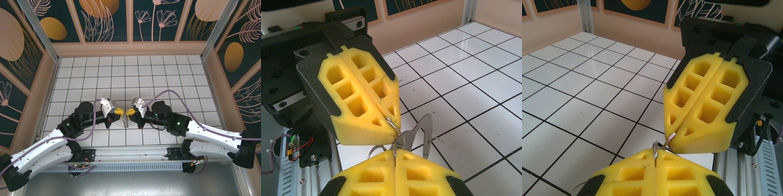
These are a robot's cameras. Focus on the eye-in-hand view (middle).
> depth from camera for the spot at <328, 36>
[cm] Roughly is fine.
The camera is 10 cm from the spot at <328, 36>.
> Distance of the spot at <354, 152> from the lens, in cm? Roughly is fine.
Around 36 cm.
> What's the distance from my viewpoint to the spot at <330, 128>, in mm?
Roughly 102 mm.
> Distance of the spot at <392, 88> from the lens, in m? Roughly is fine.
Roughly 0.10 m from the viewpoint.
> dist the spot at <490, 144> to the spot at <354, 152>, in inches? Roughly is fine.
I'd say 11 in.
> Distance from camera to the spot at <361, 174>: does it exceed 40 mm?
yes
